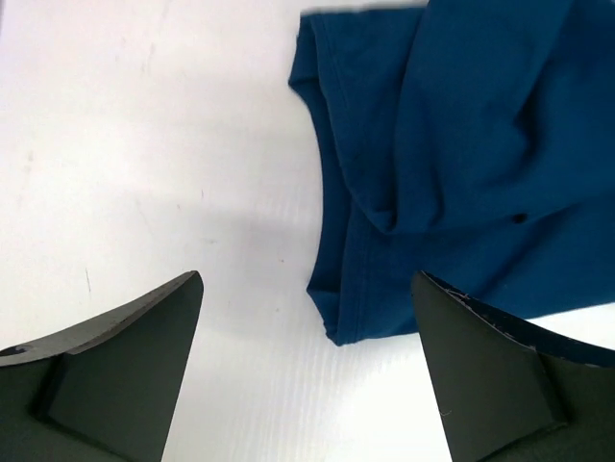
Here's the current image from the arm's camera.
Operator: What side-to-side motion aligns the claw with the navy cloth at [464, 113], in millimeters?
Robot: 89 millimeters to the right
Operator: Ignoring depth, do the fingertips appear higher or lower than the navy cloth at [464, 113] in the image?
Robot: lower
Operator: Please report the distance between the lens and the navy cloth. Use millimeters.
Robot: 212 millimeters
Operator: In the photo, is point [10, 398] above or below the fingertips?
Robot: below
